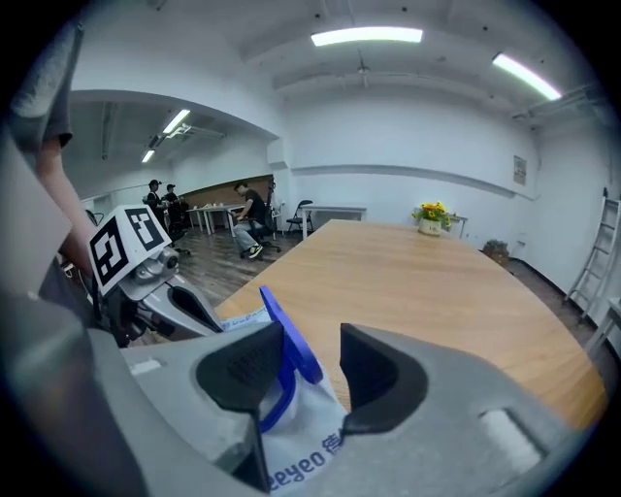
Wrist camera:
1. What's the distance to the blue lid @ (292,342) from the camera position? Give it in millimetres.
91 millimetres
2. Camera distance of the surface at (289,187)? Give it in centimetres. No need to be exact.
295 centimetres
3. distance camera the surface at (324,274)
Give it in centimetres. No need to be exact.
33 centimetres
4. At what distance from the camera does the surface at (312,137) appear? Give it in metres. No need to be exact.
2.43 metres
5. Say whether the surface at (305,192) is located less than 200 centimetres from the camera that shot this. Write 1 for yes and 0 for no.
0
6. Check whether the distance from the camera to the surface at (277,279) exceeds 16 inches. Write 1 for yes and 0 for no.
0
